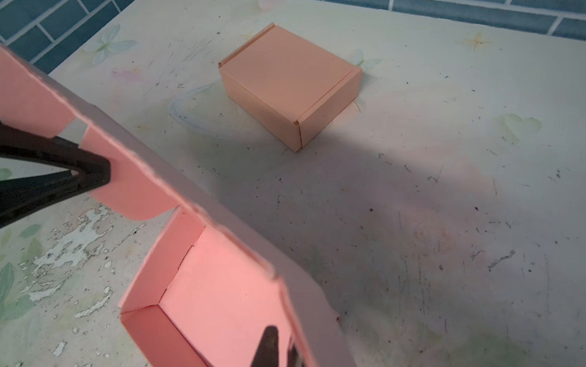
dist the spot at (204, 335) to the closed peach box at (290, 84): 25.4 cm.
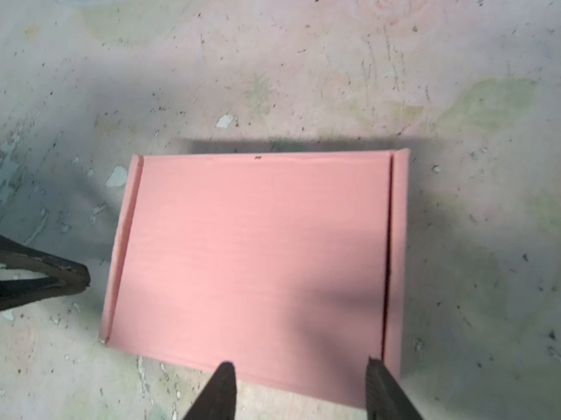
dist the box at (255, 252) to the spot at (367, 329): 6.0 cm.
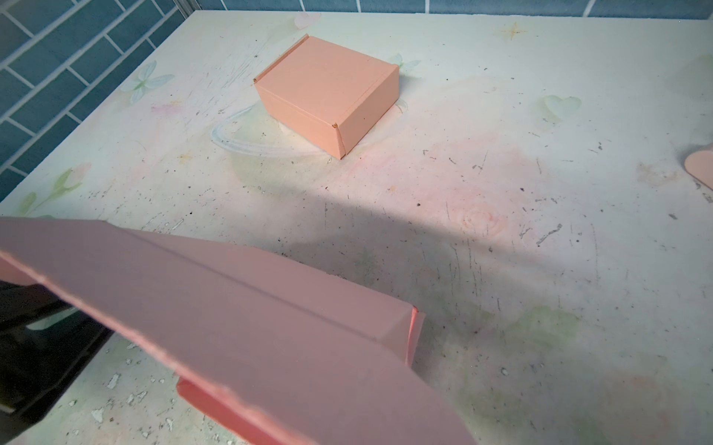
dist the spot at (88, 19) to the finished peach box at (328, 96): 56.2 cm.
